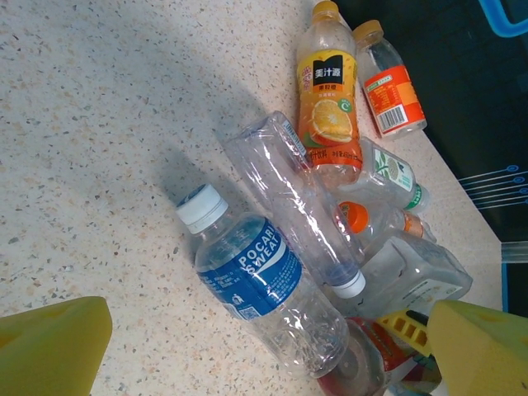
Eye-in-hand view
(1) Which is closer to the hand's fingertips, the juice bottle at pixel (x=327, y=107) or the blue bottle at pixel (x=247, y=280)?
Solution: The blue bottle.
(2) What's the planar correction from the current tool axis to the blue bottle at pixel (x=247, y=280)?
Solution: Left: 1.3 cm; down: 6.5 cm.
